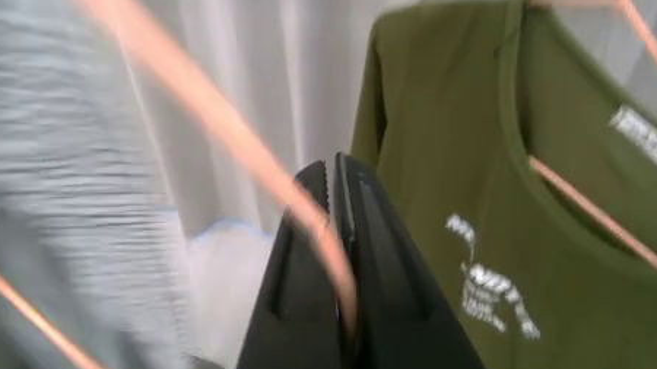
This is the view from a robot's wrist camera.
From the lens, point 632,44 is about 89.3 cm away.
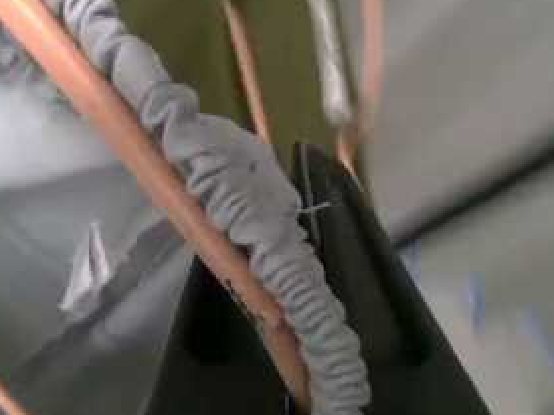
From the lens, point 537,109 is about 114.0 cm away.
